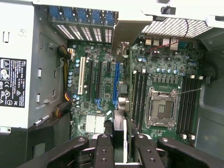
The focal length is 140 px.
**Question:** For this image, determine the depth of the spot at pixel column 103, row 109.
**Answer:** 0.330 m

**Question:** I want to know how far the spot at pixel column 108, row 114 is from the camera.
**Answer:** 0.331 m

**Question:** For this image, determine the depth of the spot at pixel column 141, row 114.
**Answer:** 0.332 m

**Question:** Looking at this photo, what's the depth of the spot at pixel column 147, row 49?
**Answer:** 0.324 m

**Question:** what is distance between the spot at pixel column 147, row 49 and the spot at pixel column 141, row 114
**Answer:** 0.156 m

